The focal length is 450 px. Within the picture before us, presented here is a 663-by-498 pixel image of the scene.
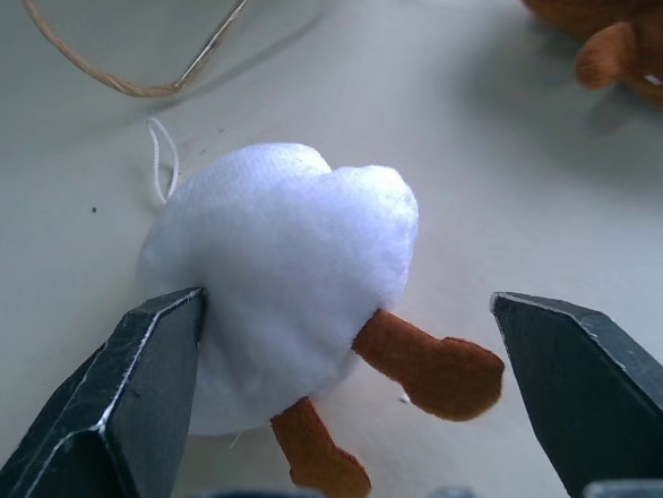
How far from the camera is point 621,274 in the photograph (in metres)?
0.140

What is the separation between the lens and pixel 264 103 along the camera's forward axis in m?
0.177

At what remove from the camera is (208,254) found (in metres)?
0.099

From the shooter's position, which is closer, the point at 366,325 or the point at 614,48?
the point at 366,325

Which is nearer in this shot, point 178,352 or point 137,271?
point 178,352

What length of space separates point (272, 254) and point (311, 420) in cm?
3.9

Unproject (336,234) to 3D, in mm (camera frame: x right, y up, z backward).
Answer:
(1, 3, -99)

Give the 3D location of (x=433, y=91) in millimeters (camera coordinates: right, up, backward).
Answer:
(40, 62, -175)

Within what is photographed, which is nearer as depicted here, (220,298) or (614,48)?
(220,298)

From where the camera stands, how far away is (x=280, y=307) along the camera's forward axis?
93 millimetres

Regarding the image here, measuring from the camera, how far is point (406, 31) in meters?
0.192

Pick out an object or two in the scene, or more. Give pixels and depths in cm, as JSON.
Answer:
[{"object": "white toy", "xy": [283, 272], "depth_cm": 9.4}]

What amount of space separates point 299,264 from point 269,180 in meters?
0.021

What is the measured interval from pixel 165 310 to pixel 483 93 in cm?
14.7

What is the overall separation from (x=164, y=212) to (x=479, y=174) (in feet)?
0.342

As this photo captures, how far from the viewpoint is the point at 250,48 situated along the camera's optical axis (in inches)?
7.50

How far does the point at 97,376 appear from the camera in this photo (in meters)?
0.063

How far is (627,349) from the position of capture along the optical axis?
6.9 cm
